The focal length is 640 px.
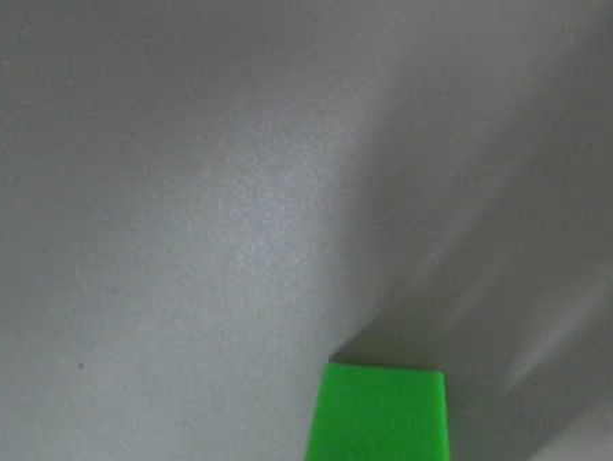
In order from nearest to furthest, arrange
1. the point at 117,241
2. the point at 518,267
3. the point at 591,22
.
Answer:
1. the point at 591,22
2. the point at 518,267
3. the point at 117,241

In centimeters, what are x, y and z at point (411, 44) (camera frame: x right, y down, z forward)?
(2.3, -4.0, 13.5)

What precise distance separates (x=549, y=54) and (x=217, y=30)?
0.072 meters

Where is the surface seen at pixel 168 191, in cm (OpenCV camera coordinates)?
(-3.5, -1.0, 16.3)

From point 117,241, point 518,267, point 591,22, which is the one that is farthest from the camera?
point 117,241

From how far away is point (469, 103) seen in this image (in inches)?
5.41

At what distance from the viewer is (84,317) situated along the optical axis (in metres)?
0.185

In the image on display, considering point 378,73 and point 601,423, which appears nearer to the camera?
point 378,73

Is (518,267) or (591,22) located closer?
(591,22)

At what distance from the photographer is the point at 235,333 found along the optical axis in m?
0.176

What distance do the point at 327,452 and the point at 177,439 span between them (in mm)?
77

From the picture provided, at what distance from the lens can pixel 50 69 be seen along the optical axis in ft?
0.514

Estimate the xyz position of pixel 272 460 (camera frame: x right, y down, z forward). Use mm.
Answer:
(-10, 68, 191)

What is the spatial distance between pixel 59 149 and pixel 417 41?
95 mm

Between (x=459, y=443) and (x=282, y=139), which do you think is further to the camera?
(x=459, y=443)

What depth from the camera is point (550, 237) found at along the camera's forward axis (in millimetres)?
145

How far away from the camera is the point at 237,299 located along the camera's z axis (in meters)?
0.171

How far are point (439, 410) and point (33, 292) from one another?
11.8 centimetres

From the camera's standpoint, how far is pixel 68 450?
0.684 ft

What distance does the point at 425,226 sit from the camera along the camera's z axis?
0.151 metres

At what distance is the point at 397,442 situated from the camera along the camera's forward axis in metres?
0.137

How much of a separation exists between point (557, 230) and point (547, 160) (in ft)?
0.056
